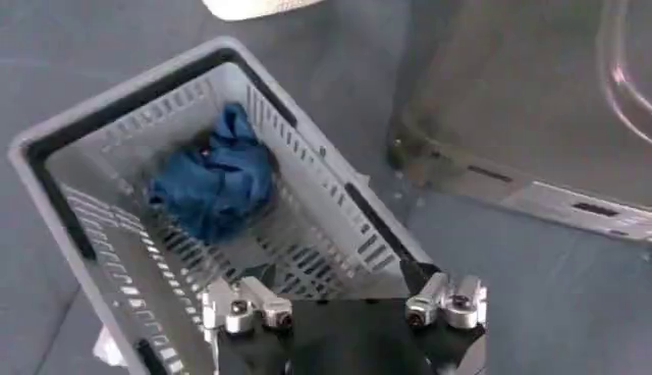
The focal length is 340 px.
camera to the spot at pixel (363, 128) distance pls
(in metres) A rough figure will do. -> 0.51 m
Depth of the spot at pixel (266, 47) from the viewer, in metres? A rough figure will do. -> 0.56 m
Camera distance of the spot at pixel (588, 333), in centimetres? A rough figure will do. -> 42 cm
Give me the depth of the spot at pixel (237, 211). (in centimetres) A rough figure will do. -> 39 cm
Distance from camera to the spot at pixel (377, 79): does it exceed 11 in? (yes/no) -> yes
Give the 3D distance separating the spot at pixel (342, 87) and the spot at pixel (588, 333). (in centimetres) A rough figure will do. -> 47 cm
